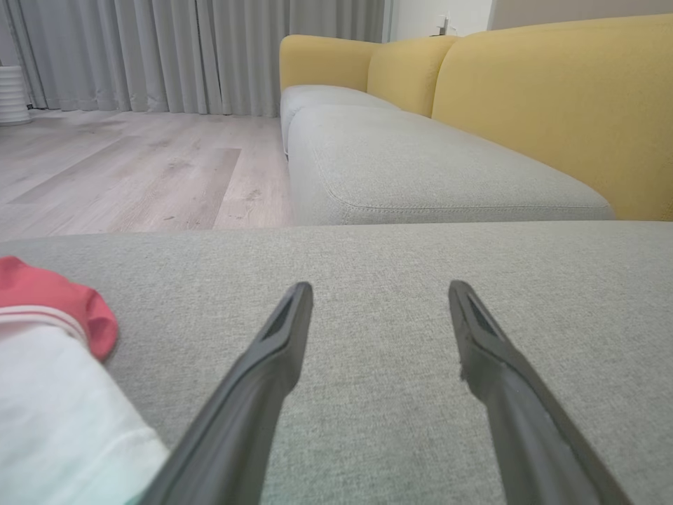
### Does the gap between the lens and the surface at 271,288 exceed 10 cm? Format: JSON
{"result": true}

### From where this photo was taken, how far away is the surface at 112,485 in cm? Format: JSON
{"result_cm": 9.1}

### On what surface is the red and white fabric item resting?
The red and white fabric item is resting on the grey upholstered seat.

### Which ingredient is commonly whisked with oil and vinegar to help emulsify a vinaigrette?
Mustard

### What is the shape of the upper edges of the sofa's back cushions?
The upper edges of the back cushions are smoothly rounded at the corners.

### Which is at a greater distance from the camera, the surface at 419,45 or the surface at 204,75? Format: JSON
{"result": "surface at 204,75"}

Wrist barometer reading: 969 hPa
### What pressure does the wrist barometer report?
969 hPa

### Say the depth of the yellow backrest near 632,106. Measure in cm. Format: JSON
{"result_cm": 58.5}

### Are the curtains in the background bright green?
No, they are grey.

